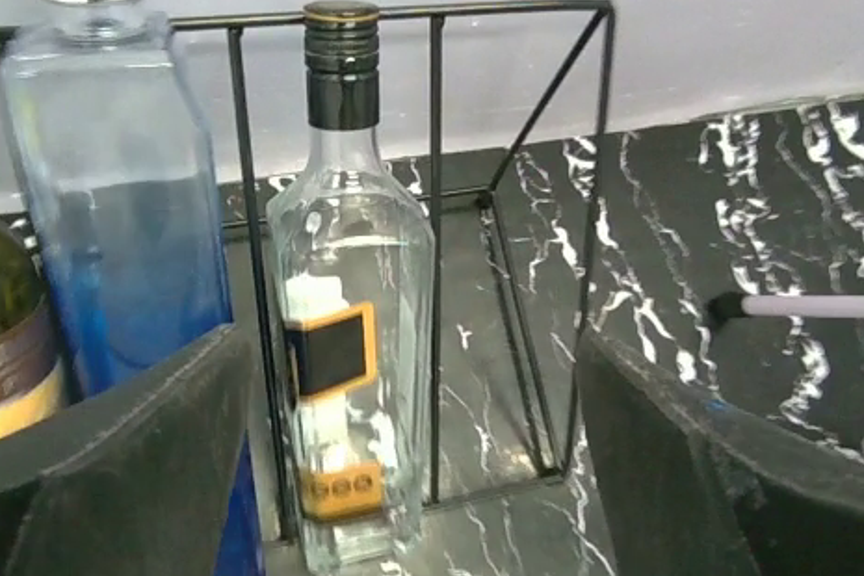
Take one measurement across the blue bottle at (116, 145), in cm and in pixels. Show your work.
Actual size ≈ 6.0 cm
Edge pixels: (21, 171), (204, 123)
Apparent size = sqrt((204 - 21)^2 + (171 - 123)^2) = 189 px
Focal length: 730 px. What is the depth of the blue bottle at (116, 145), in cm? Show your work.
Depth = focal length * actual size / apparent size = 730 * 6.0 / 189 = 23.2 cm
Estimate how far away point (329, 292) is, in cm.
29.5
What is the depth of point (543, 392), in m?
0.475
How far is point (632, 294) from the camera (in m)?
0.515
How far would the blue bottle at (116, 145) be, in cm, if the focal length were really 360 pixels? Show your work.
Depth = focal length * actual size / apparent size = 360 * 6.0 / 189 = 11.4 cm
